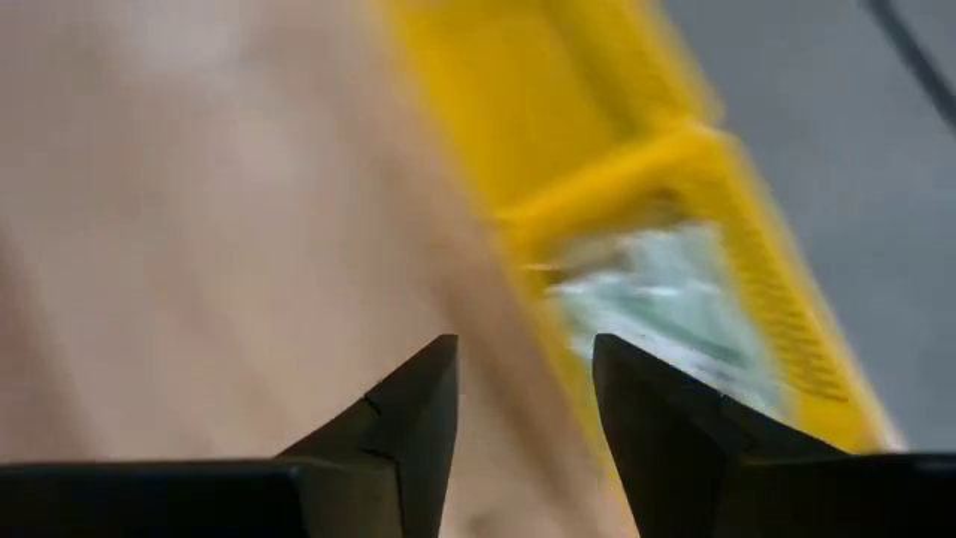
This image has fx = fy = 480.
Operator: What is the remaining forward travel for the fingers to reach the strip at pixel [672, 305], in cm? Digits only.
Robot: 10.7
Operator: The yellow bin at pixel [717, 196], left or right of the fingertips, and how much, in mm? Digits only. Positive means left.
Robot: -97
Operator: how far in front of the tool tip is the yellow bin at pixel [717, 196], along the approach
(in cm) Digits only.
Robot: 12.4
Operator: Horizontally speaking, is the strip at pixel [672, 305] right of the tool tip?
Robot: yes
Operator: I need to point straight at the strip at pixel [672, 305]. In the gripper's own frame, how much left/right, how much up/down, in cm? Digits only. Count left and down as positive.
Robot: -7.6, 3.9
